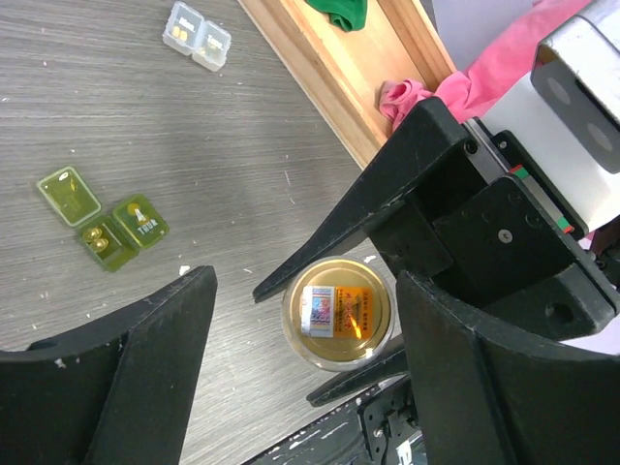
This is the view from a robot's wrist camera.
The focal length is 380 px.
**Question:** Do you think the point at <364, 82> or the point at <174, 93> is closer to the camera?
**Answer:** the point at <174, 93>

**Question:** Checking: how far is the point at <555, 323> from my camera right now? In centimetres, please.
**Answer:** 12.9cm

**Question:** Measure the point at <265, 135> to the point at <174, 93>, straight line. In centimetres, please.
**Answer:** 10.1cm

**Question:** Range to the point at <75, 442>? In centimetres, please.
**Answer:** 6.5cm

